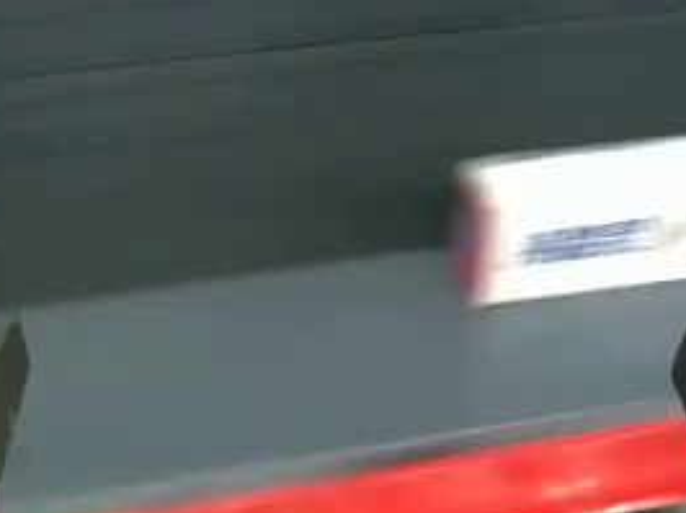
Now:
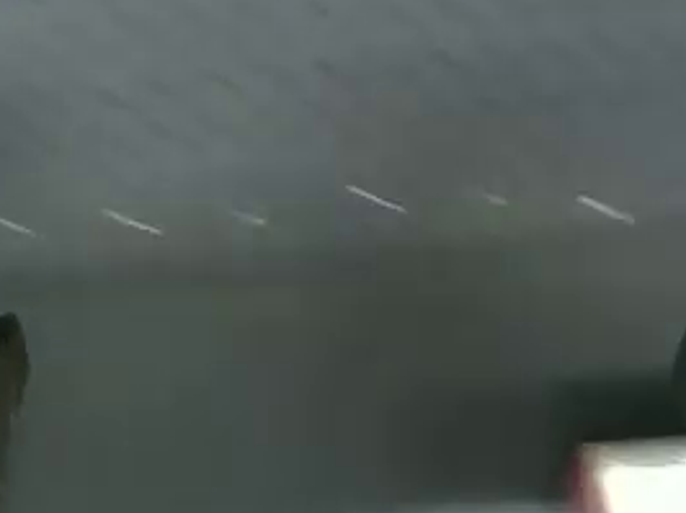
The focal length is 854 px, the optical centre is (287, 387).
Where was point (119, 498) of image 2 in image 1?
[108, 272]
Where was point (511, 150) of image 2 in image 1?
[401, 32]
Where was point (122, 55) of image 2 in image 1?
out of view
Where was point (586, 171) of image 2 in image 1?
[461, 50]
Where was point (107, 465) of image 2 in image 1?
[95, 255]
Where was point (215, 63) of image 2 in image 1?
out of view
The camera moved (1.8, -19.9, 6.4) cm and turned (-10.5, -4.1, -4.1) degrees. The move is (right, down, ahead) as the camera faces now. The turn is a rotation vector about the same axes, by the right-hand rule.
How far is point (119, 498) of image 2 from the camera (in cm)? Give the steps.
In image 1: (108, 272)
Lens distortion: small
Corrected for the turn = (108, 272) rotated by (10.5, 4.1, 4.1) degrees = (179, 98)
Parallax in y = 98 - 498 = -400 px
Pixels from centre = 98 - 387 = -289 px
Depth = (focal length * move down - pixels from centre * move ahead) / parallax = (854 * (-19.9) - (-289) * 6.4) / (-400) = (-16994.6 - (-1849.6)) / (-400) = -15145 / (-400) = 37.9 cm
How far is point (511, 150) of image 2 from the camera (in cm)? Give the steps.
In image 1: (401, 32)
Lens distortion: small
Corrected for the turn = (401, 32) rotated by (10.5, 4.1, 4.1) degrees = (513, -163)
Parallax in y = -163 - 150 = -313 px
Pixels from centre = -163 - 387 = -550 px
Depth = (focal length * move down - pixels from centre * move ahead) / parallax = (854 * (-19.9) - (-550) * 6.4) / (-313) = (-16994.6 - (-3520)) / (-313) = -13474.6 / (-313) = 43.0 cm
